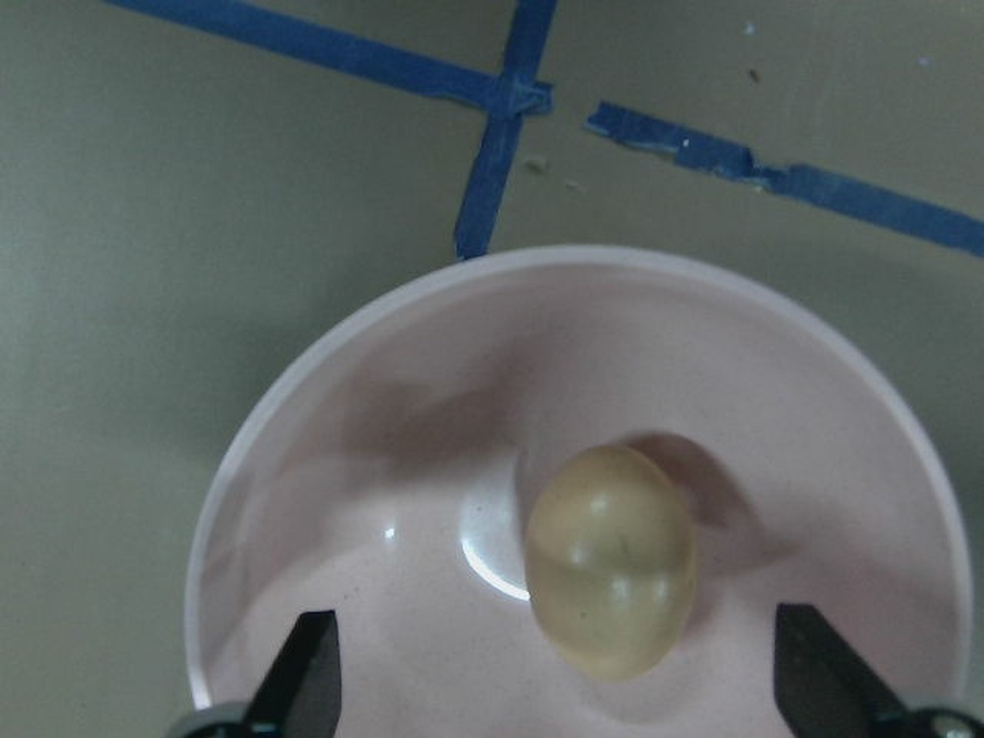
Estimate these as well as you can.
### Which is nearer to the fingers' tips: the pink bowl located at column 306, row 462 or the tan egg located at column 609, row 555?
The tan egg.

